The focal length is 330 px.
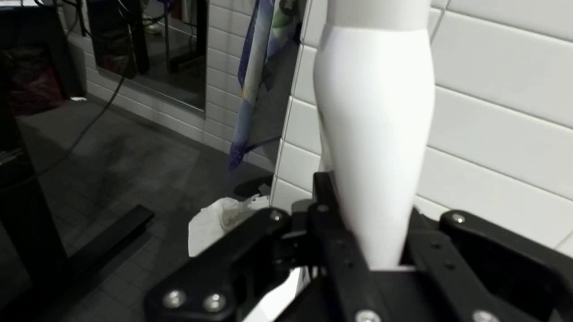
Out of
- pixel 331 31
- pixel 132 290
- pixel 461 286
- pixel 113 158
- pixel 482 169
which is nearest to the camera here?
pixel 461 286

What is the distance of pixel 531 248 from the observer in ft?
0.34

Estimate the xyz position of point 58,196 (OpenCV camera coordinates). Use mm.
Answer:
(-770, 118, 1112)

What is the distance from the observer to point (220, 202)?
1112mm

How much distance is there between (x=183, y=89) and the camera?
1.86m

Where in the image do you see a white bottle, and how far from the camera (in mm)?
(375, 112), 103 mm

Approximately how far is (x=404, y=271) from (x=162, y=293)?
0.219 ft

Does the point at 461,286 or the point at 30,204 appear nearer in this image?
the point at 461,286

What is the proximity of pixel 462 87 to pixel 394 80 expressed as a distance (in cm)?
30.1

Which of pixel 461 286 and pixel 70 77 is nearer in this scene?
pixel 461 286

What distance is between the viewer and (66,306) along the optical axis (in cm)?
82.1

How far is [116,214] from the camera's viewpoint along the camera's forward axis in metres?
1.08

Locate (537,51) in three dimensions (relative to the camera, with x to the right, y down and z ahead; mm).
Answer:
(236, -104, 309)

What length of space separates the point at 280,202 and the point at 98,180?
36.63 inches

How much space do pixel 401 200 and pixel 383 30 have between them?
0.06 meters

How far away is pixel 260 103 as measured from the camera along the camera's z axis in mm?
1060

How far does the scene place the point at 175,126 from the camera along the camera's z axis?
1505mm

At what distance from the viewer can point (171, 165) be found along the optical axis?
1.33 metres
